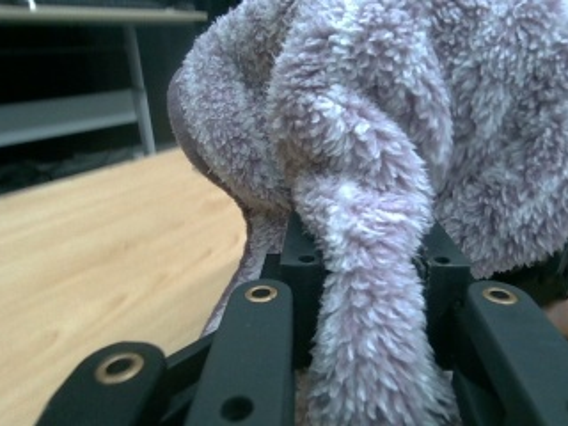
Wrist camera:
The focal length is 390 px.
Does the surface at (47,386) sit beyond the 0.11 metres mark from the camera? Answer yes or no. Yes.
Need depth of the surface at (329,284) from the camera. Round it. 0.08 metres.
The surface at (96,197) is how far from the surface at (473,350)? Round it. 0.45 metres.
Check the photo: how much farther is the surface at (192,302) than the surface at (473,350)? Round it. 0.24 metres.
